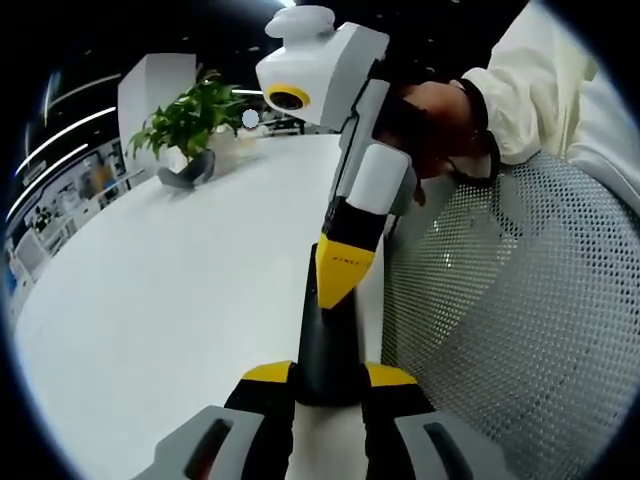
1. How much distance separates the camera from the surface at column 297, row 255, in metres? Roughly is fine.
0.22 metres.
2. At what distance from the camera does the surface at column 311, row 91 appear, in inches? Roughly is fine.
4 inches.
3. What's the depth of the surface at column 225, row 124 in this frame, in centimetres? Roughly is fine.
47 centimetres.
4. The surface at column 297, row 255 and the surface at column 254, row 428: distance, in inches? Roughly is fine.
7 inches.
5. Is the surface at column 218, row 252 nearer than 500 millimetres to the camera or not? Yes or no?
Yes.
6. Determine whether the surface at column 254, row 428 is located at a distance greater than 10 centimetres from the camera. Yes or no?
No.
